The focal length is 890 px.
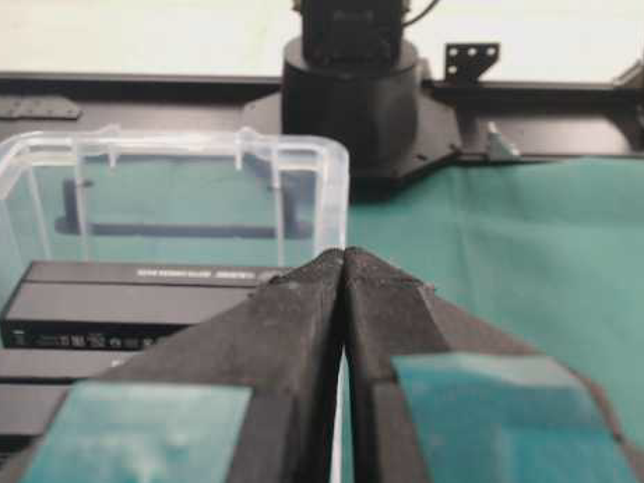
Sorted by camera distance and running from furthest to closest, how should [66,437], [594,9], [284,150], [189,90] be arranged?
[594,9] > [189,90] > [284,150] > [66,437]

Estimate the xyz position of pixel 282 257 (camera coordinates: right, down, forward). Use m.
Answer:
(-0.023, 0.010, 0.530)

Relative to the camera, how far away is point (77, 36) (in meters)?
2.62

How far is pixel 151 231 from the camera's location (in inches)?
21.02

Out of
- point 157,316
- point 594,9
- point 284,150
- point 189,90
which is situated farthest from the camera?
point 594,9

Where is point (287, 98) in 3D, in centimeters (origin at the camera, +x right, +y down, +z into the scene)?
(-3.1, -12.7, 78.7)

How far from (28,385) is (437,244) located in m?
0.39

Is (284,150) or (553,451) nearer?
(553,451)

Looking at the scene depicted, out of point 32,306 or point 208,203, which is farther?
point 208,203

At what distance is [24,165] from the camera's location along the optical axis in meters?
0.49

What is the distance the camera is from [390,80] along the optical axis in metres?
0.75

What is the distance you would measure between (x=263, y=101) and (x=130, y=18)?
80.07 inches

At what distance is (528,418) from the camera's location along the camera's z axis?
9.0 cm

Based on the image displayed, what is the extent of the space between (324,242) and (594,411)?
327mm

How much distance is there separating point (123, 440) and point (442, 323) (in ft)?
0.16

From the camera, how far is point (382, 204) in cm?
76.2

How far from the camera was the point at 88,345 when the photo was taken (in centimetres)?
44.3

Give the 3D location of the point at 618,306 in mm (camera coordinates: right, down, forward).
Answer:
(215, 47, 645)

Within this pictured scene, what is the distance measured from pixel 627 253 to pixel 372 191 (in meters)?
0.22

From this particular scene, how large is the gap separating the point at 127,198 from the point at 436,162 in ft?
1.14

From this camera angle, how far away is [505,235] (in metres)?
0.73

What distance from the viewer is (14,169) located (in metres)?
0.49
